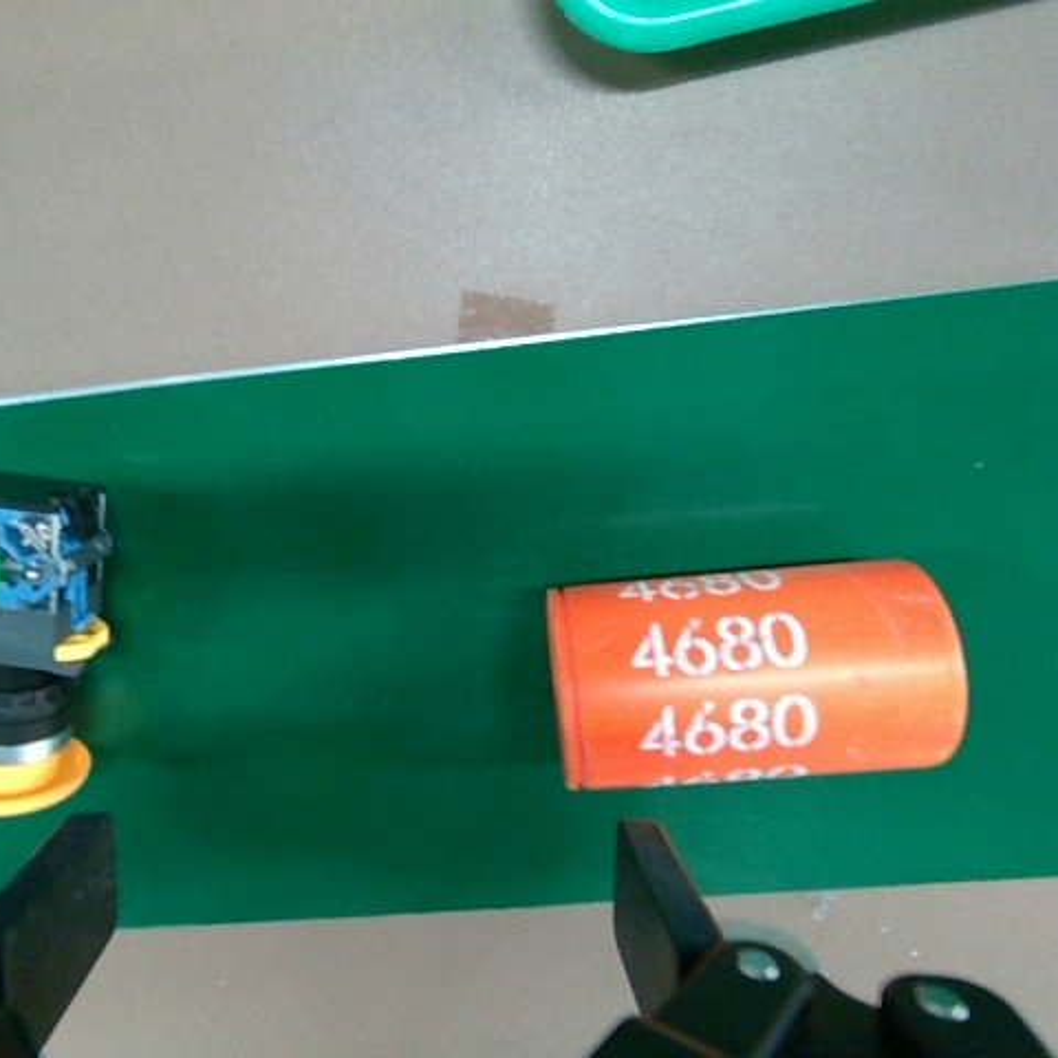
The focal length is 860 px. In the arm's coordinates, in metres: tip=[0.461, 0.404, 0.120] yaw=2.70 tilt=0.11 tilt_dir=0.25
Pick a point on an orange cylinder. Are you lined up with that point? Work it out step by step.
Orange cylinder: at (752, 673)
Where the gripper would land: (402, 725)
Gap right in the image ≈ 0.077 m
Gap up in the image ≈ 0.026 m
Image right, in the arm's axes = (cos(yaw), sin(yaw)) = (cos(2.70), sin(2.70)) = (-0.904, 0.427)
Image up, in the arm's axes = (-sin(yaw), cos(yaw)) = (-0.427, -0.904)
Move = gap right × image right + gap up × image up = 0.077 × (-0.904, 0.427) + 0.026 × (-0.427, -0.904) = (-0.081, 0.009) m
Target = tip + move = (0.461, 0.404) + (-0.081, 0.009) = (0.380, 0.413) m
Length of the move = √((-0.081)² + 0.009²) = 0.081 m
Lined up (within 0.02 m)? 0.081 ≥ 0.02, so no
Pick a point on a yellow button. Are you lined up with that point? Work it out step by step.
Yellow button: at (1, 640)
Where the gripper would land: (402, 725)
Gap right in the image ≈ -0.090 m
Gap up in the image ≈ 0.029 m
Image right, in the arm's axes = (cos(yaw), sin(yaw)) = (cos(2.70), sin(2.70)) = (-0.904, 0.427)
Image up, in the arm's axes = (-sin(yaw), cos(yaw)) = (-0.427, -0.904)
Move = gap right × image right + gap up × image up = -0.090 × (-0.904, 0.427) + 0.029 × (-0.427, -0.904) = (0.069, -0.065) m
Target = tip + move = (0.461, 0.404) + (0.069, -0.065) = (0.530, 0.339) m
Length of the move = √(0.069² + (-0.065)²) = 0.095 m
Lined up (within 0.02 m)? 0.095 ≥ 0.02, so no
